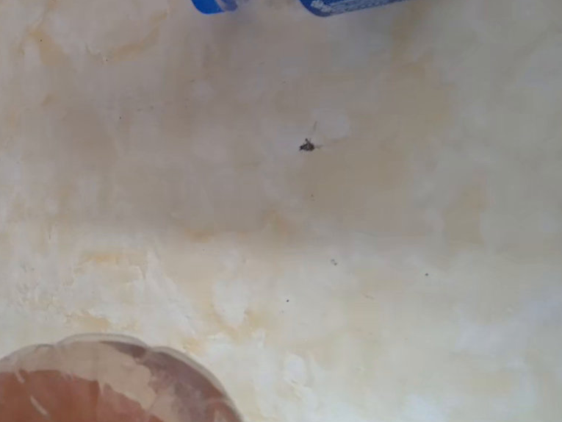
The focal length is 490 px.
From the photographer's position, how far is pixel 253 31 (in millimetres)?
298

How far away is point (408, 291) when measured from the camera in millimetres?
275

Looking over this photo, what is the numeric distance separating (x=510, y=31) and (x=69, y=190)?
0.955ft

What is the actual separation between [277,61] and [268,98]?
1.9 cm

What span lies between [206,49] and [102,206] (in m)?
0.14

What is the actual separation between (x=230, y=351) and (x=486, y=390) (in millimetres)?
131

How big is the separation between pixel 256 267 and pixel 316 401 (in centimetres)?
7.7

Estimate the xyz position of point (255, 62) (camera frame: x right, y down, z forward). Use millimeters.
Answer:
(-18, -80, 299)

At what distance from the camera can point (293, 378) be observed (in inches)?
12.00

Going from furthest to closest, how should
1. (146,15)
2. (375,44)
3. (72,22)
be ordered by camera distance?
(72,22) → (146,15) → (375,44)

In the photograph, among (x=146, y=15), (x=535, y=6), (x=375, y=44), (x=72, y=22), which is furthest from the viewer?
(x=72, y=22)

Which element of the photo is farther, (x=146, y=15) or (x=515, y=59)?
(x=146, y=15)

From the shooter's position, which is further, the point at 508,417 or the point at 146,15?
the point at 146,15

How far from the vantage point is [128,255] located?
0.35 metres

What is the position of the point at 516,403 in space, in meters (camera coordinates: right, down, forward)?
(0.093, 0.078, 0.261)

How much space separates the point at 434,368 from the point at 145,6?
26.1 centimetres

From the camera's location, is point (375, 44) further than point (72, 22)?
No

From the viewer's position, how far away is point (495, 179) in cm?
25.7

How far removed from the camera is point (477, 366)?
0.872ft

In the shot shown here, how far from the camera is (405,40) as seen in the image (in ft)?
0.87

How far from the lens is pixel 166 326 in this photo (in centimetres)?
34.3

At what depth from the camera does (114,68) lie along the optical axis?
346mm

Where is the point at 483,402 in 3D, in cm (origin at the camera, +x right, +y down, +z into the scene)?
(8.3, 8.1, 26.6)
